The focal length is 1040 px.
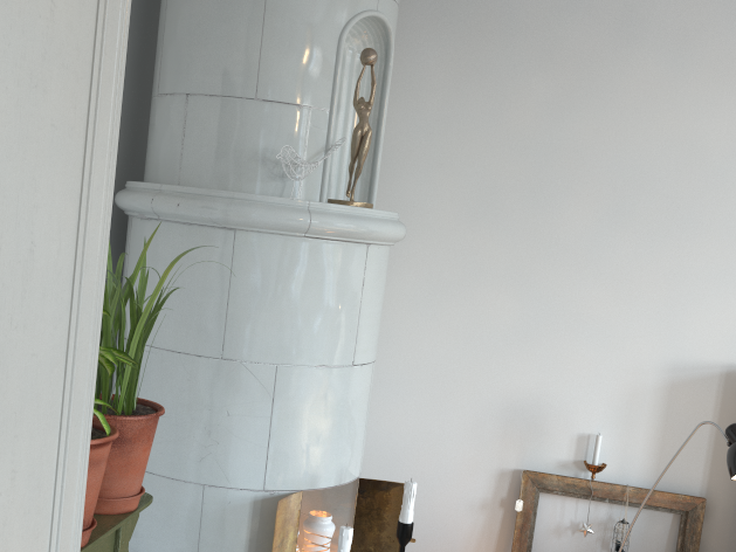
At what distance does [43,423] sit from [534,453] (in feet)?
8.18

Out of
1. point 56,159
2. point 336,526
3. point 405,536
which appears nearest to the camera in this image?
point 56,159

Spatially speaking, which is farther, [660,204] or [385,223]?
[660,204]

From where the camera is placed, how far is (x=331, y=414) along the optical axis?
259 centimetres

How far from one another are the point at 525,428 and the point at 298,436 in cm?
90

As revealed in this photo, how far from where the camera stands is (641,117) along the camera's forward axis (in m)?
3.08

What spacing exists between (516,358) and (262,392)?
0.96 m

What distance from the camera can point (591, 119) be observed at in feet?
10.2

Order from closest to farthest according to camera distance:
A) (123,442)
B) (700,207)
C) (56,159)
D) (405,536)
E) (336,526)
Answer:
(56,159), (123,442), (405,536), (336,526), (700,207)

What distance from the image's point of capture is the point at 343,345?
8.50 ft

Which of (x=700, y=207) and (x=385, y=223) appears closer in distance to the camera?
(x=385, y=223)

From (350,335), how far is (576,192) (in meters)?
0.91

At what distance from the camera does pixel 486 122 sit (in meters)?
3.14

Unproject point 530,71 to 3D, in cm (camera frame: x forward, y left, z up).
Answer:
(312, -47, 59)

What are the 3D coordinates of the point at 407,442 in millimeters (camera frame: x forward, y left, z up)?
(3200, -123, -516)

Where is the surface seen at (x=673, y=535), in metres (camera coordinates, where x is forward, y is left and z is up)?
(3.11, -0.91, -0.77)

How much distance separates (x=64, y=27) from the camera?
78 cm

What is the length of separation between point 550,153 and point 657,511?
43.6 inches

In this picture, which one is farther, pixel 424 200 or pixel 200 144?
pixel 424 200

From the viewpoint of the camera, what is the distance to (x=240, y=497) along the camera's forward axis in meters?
2.49

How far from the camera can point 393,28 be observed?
108 inches

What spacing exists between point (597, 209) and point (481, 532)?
1034 millimetres

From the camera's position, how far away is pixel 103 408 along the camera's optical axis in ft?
5.58
